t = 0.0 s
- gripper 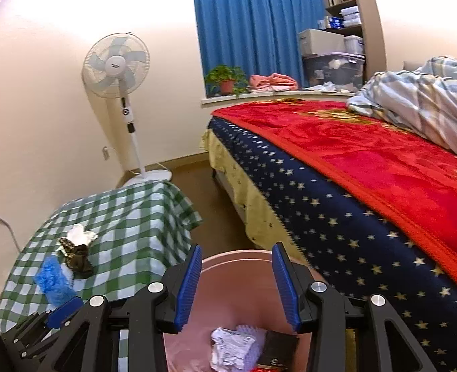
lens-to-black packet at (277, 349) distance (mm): 296
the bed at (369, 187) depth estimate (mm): 198
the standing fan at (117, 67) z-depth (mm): 929
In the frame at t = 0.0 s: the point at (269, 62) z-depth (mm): 2005
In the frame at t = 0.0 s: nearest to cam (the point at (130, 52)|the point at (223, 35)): point at (130, 52)
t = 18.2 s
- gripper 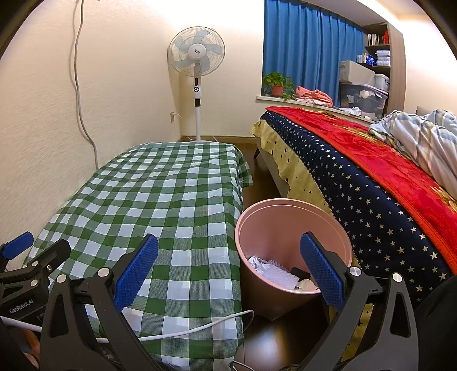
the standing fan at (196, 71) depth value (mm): 1169
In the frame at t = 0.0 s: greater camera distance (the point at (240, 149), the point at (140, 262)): point at (240, 149)
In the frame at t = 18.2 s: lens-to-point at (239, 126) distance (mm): 1650
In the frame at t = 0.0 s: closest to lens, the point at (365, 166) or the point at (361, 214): point at (361, 214)
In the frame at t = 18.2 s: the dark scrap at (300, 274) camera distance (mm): 389
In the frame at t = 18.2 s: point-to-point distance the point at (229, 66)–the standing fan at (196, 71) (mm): 356
